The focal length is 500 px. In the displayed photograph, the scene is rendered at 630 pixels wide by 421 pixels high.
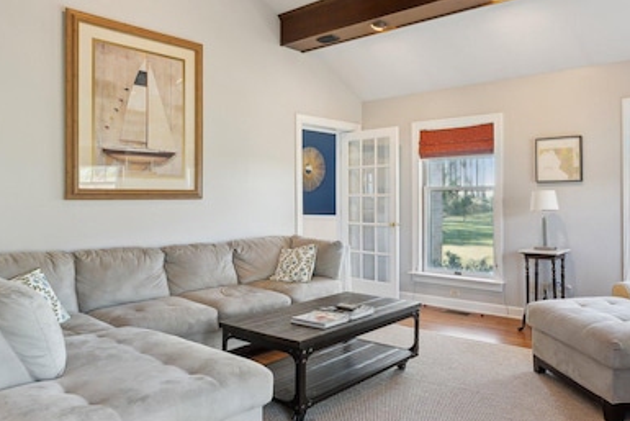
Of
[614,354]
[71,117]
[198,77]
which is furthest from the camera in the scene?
[198,77]

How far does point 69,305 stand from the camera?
3.47 meters

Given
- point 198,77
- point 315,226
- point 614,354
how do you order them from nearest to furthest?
point 614,354 → point 198,77 → point 315,226

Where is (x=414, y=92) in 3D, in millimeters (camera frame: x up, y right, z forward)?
(1372, 1177, 5689)

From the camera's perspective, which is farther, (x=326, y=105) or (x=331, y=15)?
(x=326, y=105)

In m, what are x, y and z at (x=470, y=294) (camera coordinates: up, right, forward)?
(-0.91, 1.70, 5.27)

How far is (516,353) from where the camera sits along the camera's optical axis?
3749mm

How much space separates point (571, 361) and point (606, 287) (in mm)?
1849

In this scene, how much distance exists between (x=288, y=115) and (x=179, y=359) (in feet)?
11.4

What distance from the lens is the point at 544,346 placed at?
125 inches

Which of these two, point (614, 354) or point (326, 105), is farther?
point (326, 105)

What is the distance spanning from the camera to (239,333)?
9.83 ft

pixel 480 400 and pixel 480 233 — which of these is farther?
pixel 480 233

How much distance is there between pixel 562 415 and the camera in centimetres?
263

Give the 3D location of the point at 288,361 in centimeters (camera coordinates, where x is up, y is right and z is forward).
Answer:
(-103, -16, 347)

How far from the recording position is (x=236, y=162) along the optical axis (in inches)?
192

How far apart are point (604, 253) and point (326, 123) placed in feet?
10.5

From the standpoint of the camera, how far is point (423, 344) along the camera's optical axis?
3997 mm

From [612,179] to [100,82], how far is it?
4368 millimetres

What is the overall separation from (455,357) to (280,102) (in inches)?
121

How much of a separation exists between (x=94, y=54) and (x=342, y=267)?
8.80 feet

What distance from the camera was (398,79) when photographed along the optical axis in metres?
5.59

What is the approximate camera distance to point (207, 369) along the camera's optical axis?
216 cm
